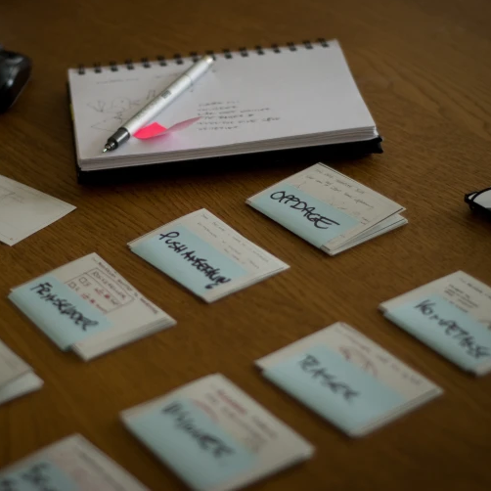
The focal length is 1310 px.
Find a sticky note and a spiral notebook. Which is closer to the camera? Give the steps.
Sticky note: at (334, 387), depth ≈ 75.0 cm
Spiral notebook: at (221, 107), depth ≈ 95.0 cm
Compare the depths: 75.0 < 95.0
Closer: sticky note
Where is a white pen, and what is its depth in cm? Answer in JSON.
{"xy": [158, 103], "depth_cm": 94.5}
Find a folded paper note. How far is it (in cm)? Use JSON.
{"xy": [348, 379], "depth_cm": 75.5}
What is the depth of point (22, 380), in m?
0.77
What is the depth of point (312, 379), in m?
0.76
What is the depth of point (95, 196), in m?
0.91
